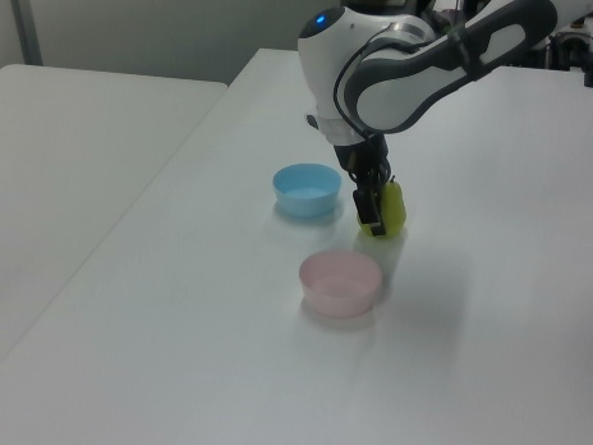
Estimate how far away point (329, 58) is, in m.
1.032
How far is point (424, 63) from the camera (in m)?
0.918
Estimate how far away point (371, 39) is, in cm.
102.2
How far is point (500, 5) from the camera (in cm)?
87.4
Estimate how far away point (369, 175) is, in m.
1.156
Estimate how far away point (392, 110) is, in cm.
95.4
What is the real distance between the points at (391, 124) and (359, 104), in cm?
4.8
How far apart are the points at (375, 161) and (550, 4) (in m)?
0.340
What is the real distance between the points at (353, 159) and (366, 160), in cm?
1.8
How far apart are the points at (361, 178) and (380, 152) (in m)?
0.047
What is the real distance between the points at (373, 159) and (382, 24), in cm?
20.0
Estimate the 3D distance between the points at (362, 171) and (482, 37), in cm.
30.3
